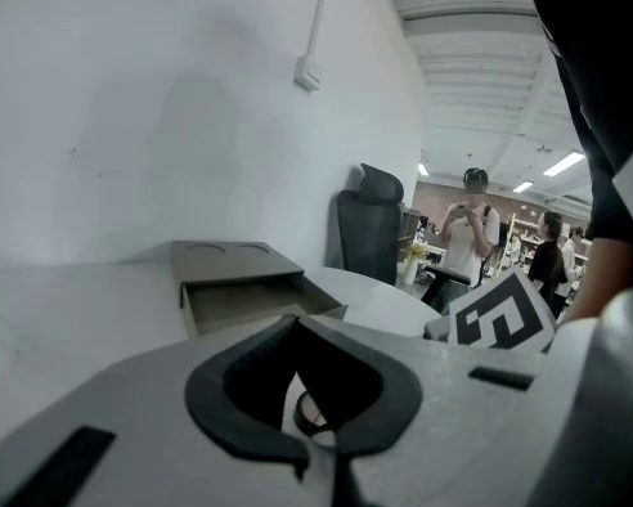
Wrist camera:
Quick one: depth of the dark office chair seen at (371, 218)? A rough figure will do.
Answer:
Maybe 92 cm.
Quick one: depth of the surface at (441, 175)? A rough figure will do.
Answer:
Maybe 564 cm.
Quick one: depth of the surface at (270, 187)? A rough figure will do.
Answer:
Maybe 53 cm.
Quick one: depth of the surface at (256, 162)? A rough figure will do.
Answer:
Maybe 46 cm.
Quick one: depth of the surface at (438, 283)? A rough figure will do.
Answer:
Maybe 93 cm.
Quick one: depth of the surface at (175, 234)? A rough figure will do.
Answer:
Maybe 36 cm.
